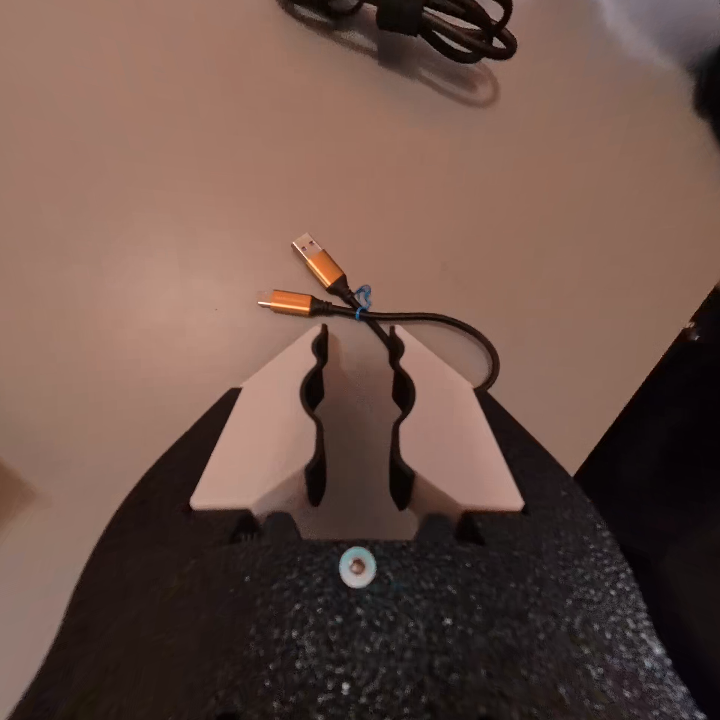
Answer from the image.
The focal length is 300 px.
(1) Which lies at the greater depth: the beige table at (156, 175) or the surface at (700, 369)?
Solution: surface at (700, 369)
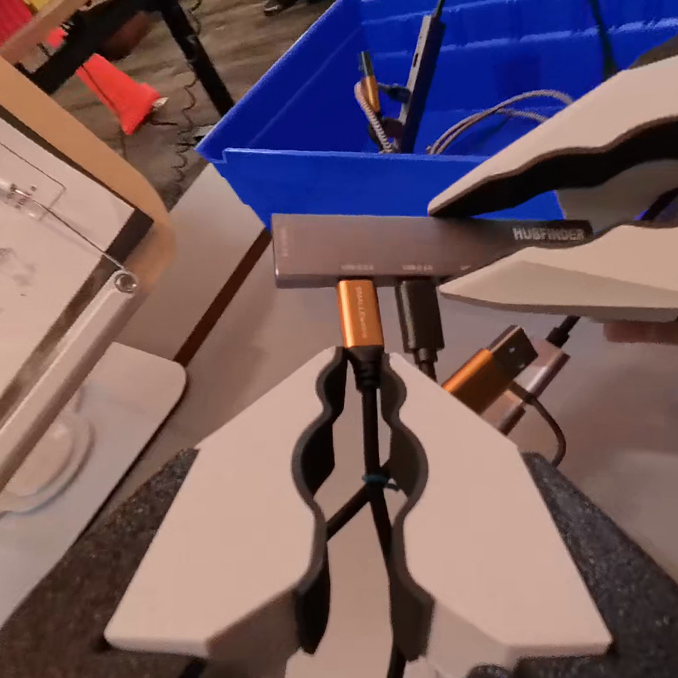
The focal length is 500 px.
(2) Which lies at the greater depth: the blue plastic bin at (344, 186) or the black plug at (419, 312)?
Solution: blue plastic bin
